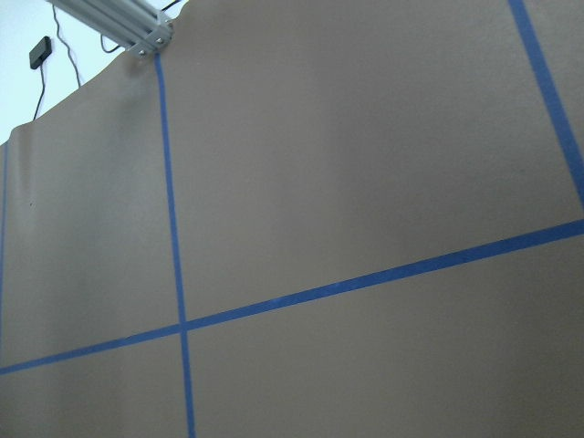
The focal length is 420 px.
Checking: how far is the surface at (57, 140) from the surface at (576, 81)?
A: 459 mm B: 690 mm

B: 690 mm

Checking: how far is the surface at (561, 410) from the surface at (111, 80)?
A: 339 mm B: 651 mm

B: 651 mm

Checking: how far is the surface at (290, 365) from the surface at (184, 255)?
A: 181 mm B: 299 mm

A: 181 mm

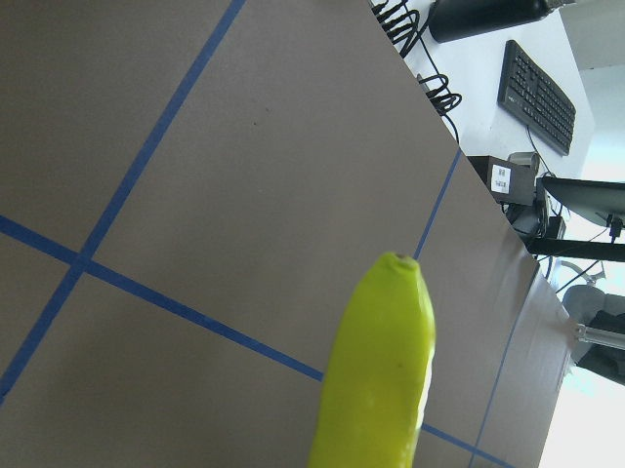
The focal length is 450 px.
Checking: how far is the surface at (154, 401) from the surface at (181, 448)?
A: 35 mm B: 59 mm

B: 59 mm

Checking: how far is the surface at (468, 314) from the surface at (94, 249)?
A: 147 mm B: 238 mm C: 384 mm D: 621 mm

D: 621 mm

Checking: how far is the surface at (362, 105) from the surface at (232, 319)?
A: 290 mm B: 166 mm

A: 290 mm

